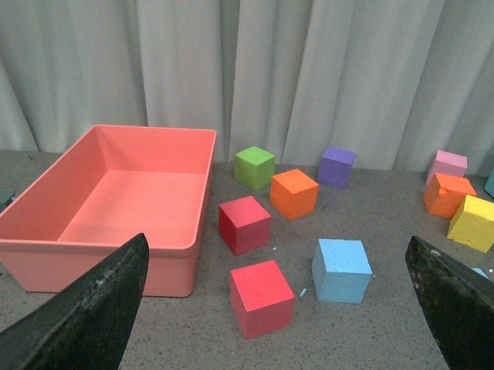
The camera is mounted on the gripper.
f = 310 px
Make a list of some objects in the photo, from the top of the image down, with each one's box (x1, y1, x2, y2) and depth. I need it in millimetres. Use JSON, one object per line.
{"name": "pink plastic bin", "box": [0, 125, 216, 297], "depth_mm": 629}
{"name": "purple cube", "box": [317, 146, 356, 189], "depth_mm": 640}
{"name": "green cube", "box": [234, 146, 275, 190], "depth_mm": 617}
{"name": "pink cube", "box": [425, 150, 467, 185], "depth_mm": 649}
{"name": "orange cube", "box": [269, 169, 319, 220], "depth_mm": 533}
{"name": "light blue cube", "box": [484, 169, 494, 197], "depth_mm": 686}
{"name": "orange cube", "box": [423, 173, 476, 219], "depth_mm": 574}
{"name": "yellow cube", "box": [447, 195, 494, 253], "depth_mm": 514}
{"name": "pink cube", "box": [218, 196, 271, 256], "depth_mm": 453}
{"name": "light blue cube", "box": [312, 239, 373, 304], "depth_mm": 385}
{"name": "pink cube", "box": [230, 260, 295, 339], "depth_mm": 347}

